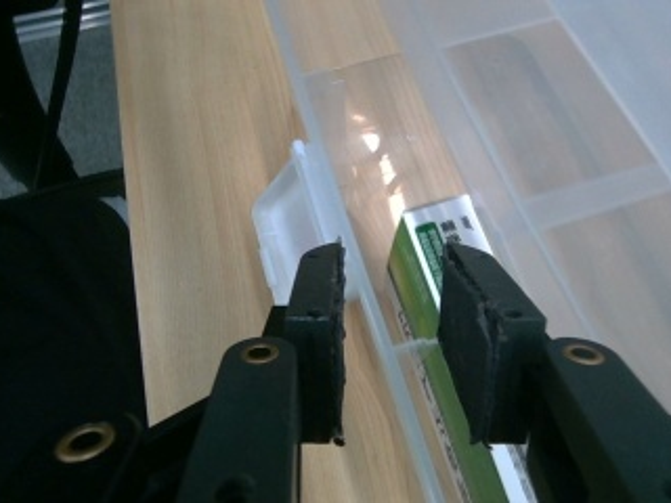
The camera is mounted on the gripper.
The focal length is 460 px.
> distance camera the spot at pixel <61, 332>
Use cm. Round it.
31
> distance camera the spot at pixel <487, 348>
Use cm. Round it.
8
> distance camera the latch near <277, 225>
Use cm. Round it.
22
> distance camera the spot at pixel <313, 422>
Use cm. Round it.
8
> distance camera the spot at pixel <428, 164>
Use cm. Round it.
29
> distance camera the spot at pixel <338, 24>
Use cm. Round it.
34
